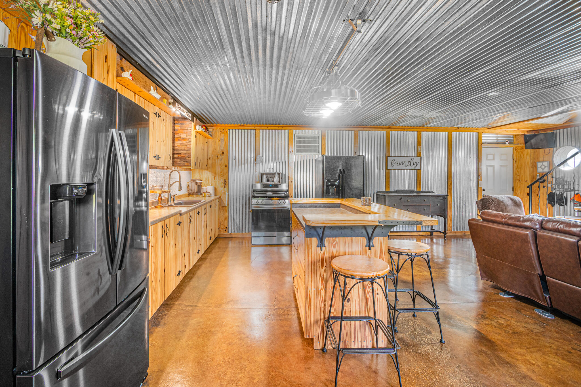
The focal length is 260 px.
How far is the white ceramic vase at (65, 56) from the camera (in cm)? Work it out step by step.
Edge pixels: (43, 43), (86, 65)
Real size ≈ 24.8 cm
Apparent size = √((86 − 43)² + (65 − 43)²) = 48 px
Distance from the camera = focal length × real size ÷ apparent size = 260 × 24.8 ÷ 48 = 134.3 cm
